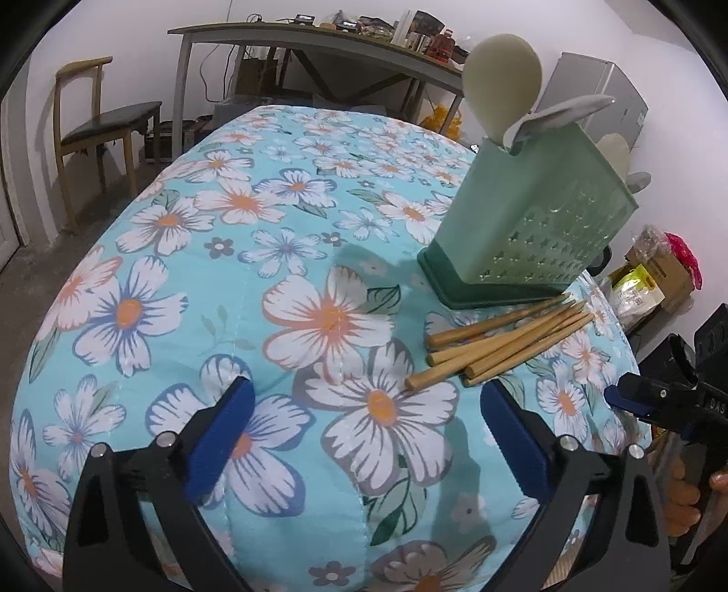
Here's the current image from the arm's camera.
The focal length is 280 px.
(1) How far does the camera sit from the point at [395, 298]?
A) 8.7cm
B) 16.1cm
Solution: B) 16.1cm
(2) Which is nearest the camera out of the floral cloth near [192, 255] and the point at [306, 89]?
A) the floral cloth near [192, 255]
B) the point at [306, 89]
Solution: A) the floral cloth near [192, 255]
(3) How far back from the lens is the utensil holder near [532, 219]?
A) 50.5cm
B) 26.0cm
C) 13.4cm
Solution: C) 13.4cm
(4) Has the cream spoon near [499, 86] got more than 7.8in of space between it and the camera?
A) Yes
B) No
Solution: B) No
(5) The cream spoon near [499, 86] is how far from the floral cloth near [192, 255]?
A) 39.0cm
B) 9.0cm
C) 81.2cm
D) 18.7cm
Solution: D) 18.7cm
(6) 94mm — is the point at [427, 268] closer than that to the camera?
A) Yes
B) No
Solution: B) No
